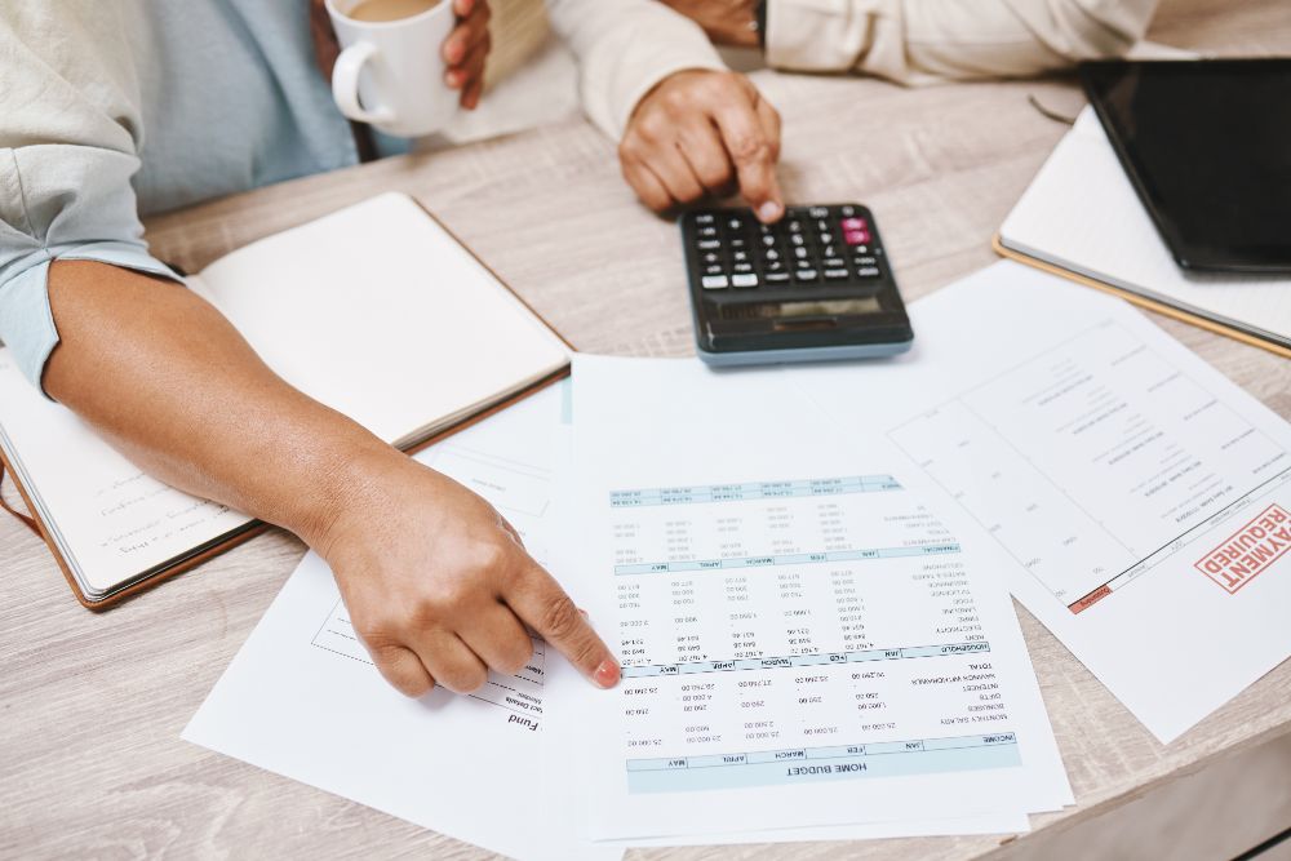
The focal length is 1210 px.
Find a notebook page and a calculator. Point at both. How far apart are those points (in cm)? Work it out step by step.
Notebook page: pixel (384, 318), depth ≈ 66.8 cm
Calculator: pixel (792, 287), depth ≈ 68.4 cm
Difference across the image ≈ 22.7 cm
Depth difference = 68.4 - 66.8 = 1.6 cm
Straight-line distance = √(difference across the image² + depth difference²) = √(22.7² + 1.6²) = 22.8 cm
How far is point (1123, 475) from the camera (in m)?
0.618
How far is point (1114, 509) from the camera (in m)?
0.604
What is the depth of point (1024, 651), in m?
0.556
